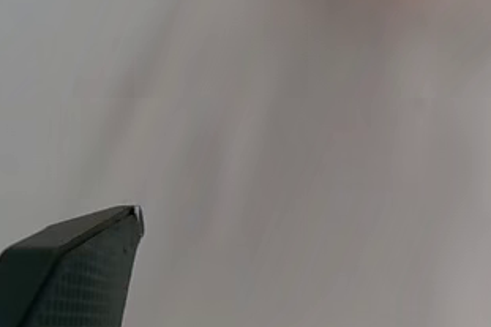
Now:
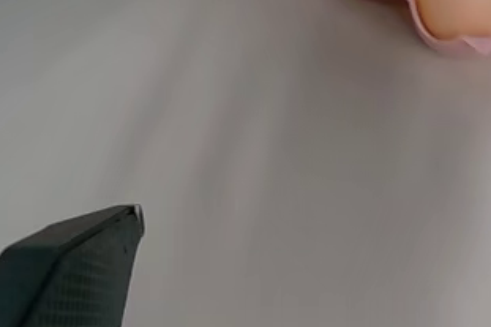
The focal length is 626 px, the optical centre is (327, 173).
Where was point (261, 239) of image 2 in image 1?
[164, 145]
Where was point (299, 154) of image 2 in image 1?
[209, 64]
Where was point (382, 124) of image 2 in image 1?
[297, 37]
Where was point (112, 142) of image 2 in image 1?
[17, 50]
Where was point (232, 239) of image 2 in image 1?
[135, 145]
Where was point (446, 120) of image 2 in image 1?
[362, 36]
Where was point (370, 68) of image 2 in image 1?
out of view
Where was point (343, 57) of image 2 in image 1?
out of view
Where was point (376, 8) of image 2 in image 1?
out of view
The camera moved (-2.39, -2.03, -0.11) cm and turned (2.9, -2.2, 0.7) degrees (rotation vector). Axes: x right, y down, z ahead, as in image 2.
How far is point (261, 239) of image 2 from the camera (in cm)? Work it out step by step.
In image 1: (164, 145)
Lens distortion: small
With the camera's turn undone = (164, 145) rotated by (-2.9, 2.2, -0.7) degrees = (189, 179)
Disparity in x = 189 − 261 = -72 px
Pixels from centre = 189 − 327 = -138 px
Depth = (focal length × move right − pixels from centre × move ahead) ÷ disparity = (626 × (-2.39) − (-138) × (-0.11)) ÷ (-72) = (-1496.14 − 15.18) ÷ (-72) = -1511.32 ÷ (-72) = 21.0 cm
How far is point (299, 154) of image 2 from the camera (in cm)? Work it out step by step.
In image 1: (209, 64)
Lens distortion: small
With the camera's turn undone = (209, 64) rotated by (-2.9, 2.2, -0.7) degrees = (233, 98)
Disparity in x = 233 − 299 = -66 px
Pixels from centre = 233 − 327 = -94 px
Depth = (focal length × move right − pixels from centre × move ahead) ÷ disparity = (626 × (-2.39) − (-94) × (-0.11)) ÷ (-66) = (-1496.14 − 10.34) ÷ (-66) = -1506.48 ÷ (-66) = 22.8 cm
